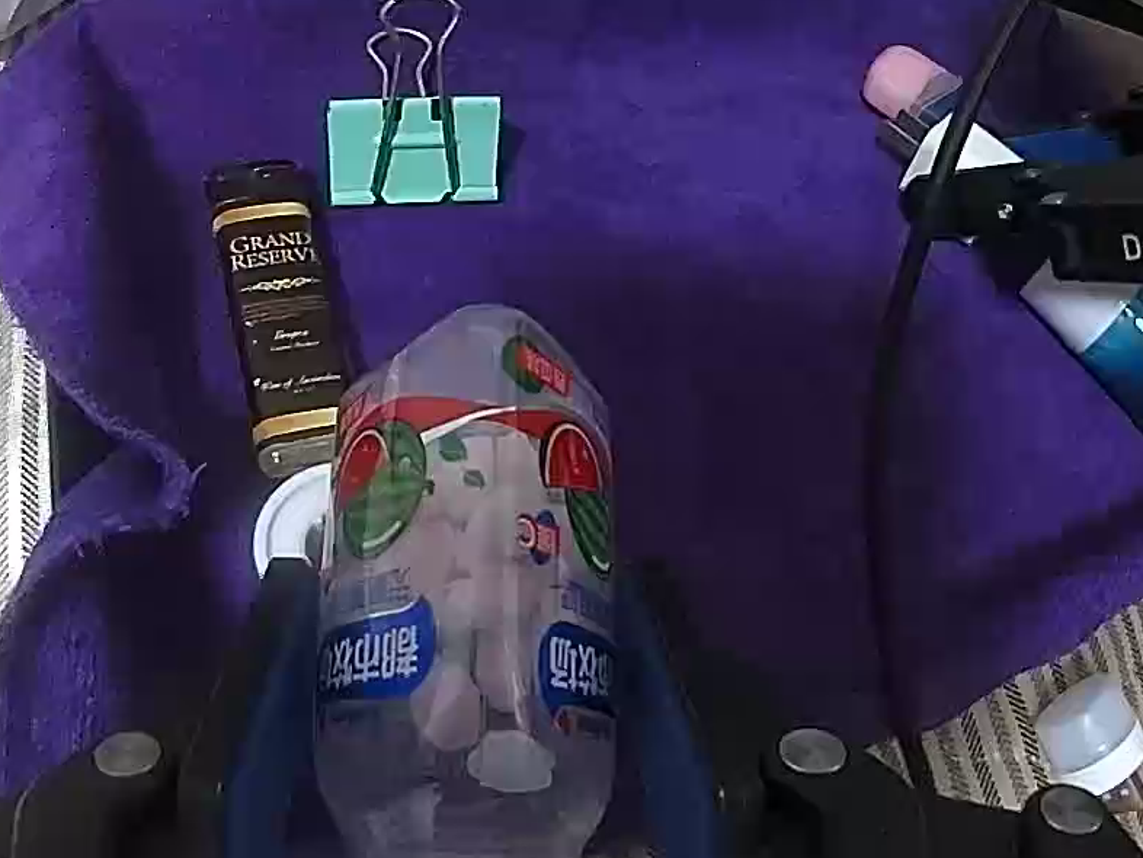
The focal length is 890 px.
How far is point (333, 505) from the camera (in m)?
0.111
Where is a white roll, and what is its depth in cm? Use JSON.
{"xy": [285, 532], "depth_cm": 14.2}
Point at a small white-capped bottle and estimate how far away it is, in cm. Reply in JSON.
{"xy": [1095, 736], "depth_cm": 14.6}
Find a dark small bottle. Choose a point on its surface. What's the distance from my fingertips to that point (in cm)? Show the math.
Where the fingertips would meet: pixel (464, 586), depth ≈ 13.1 cm
Dark small bottle: pixel (278, 336), depth ≈ 18.5 cm
Forward = object depth - fingertip depth = 18.5 - 13.1 = 5.4 cm
Right of the fingertips ≈ -3.9 cm
Down from the fingertips ≈ -3.8 cm
Distance = √(forward² + right² + down²) = √(5.4² + (-3.9)² + (-3.8)²) = 7.7 cm
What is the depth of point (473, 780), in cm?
8.4
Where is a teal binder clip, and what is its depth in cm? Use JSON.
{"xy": [416, 150], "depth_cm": 21.2}
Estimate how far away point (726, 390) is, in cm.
20.1
